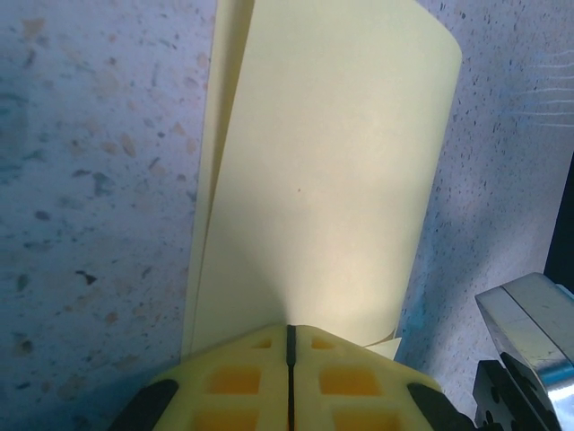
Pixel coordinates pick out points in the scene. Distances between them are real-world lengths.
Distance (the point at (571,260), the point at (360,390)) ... 26.3 inches.
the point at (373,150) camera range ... 4.1 inches.
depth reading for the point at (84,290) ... 2.2 inches.
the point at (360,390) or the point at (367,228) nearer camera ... The point at (360,390).
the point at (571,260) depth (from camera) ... 22.1 inches.
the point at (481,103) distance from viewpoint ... 6.8 inches.
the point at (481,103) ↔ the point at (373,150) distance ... 4.1 inches.
